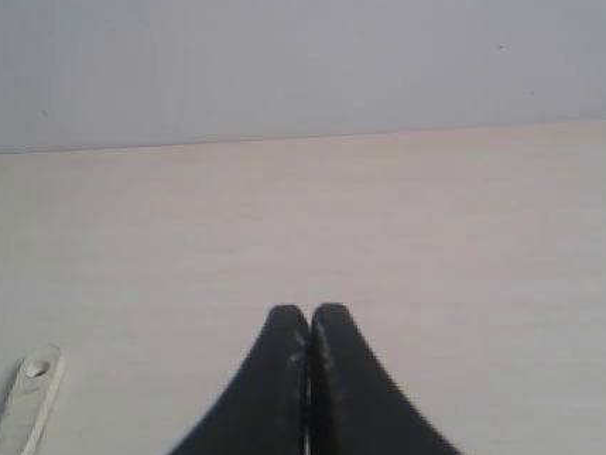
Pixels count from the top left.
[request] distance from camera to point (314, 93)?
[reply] 66.7 cm
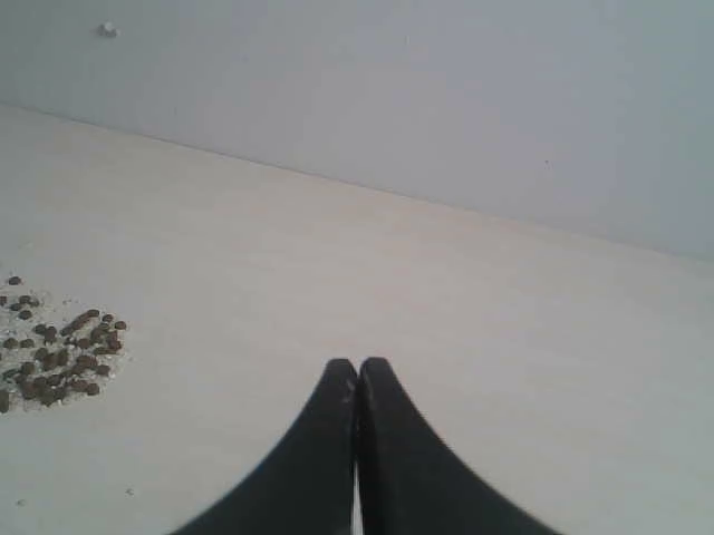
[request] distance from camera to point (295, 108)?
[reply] 66.1 cm
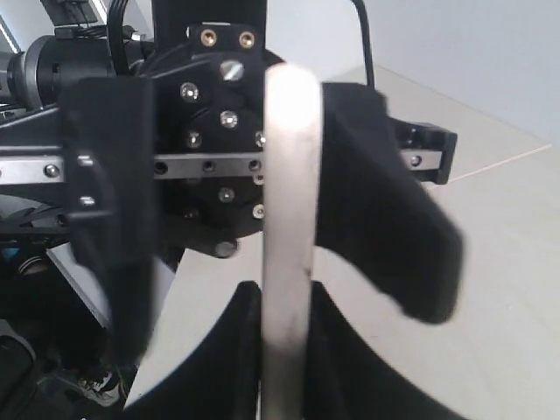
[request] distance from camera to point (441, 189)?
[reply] 73.3 cm
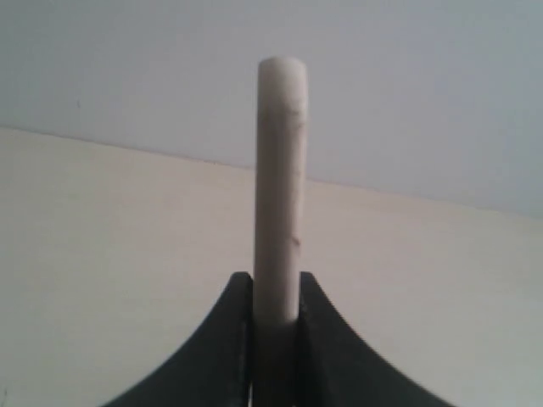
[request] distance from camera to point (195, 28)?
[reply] 40.6 cm
